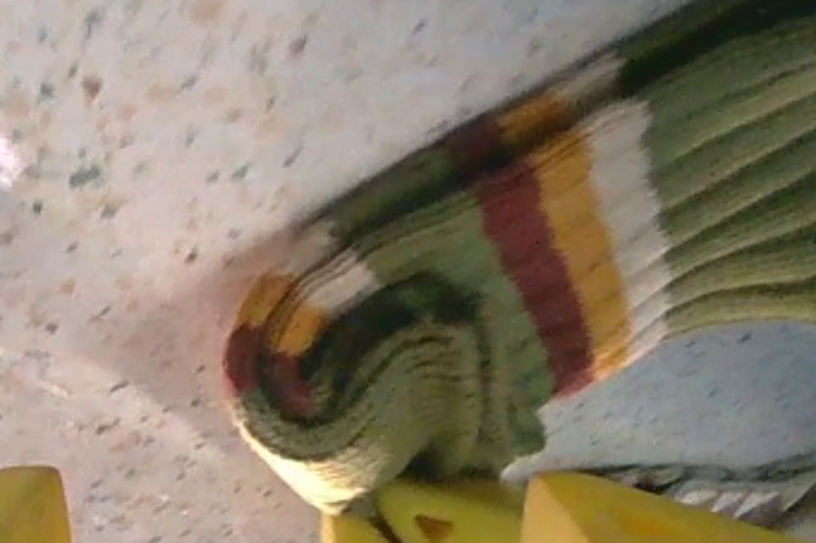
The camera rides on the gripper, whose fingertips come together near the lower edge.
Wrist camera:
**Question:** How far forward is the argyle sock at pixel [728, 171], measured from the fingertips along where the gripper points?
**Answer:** Approx. 7.0cm

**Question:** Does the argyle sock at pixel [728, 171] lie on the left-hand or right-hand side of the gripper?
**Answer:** Right

